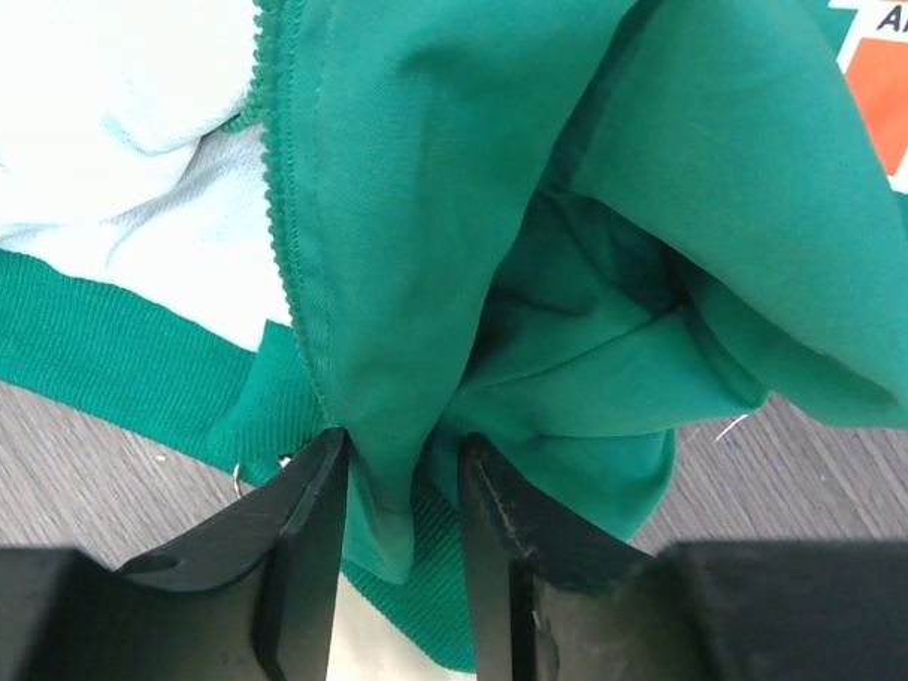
the fabric at (632, 217) left-right relation to gripper - right
the fabric at (632, 217) forward distance from tips along the tool axis - 1.2 centimeters
L/R offset from the fingertips to the zipper teeth at (277, 56) - left: 1.6 centimeters
